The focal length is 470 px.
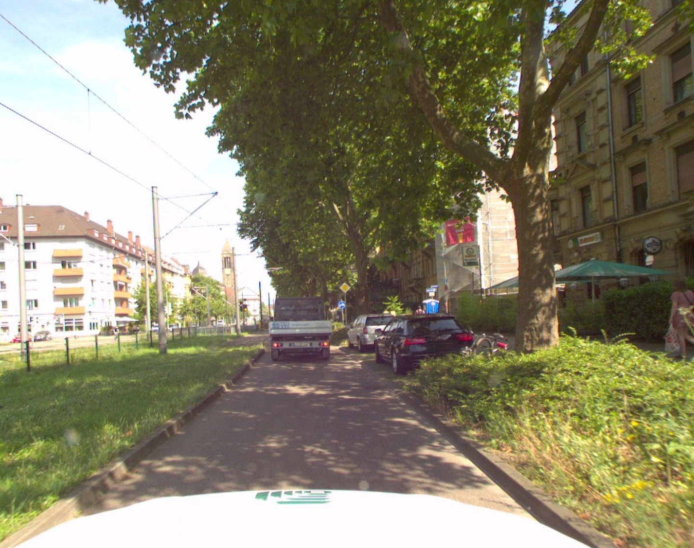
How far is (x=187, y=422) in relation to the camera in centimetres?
656

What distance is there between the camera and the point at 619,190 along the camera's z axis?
80.6 feet

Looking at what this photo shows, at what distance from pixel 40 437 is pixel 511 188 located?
26.5 feet

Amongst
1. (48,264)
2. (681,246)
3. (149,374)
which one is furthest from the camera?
(48,264)

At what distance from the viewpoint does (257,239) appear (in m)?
44.2

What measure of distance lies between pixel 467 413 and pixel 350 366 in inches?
324

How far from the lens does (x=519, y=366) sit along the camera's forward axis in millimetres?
6688

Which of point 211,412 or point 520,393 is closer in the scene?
point 520,393

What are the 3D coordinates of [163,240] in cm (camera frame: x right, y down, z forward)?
(-828, -150, 2037)

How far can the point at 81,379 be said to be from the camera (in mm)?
11972

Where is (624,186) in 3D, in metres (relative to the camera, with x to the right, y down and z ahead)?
(12.66, -3.89, 24.28)

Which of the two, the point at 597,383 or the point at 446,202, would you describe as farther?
the point at 446,202

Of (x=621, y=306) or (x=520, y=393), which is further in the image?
(x=621, y=306)

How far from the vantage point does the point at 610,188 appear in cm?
2492

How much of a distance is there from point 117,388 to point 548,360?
865 cm

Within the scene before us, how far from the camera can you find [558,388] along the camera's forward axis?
5.86m

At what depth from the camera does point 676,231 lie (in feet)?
69.8

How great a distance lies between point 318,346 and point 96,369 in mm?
7166

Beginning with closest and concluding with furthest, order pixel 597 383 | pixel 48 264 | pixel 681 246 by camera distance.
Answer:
pixel 597 383 < pixel 681 246 < pixel 48 264

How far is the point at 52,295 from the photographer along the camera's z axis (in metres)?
65.5

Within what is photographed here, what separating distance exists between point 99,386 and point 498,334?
9.09 m

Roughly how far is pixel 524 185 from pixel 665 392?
13.2 ft

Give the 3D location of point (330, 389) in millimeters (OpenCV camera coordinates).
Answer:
(-388, 2430, 9882)
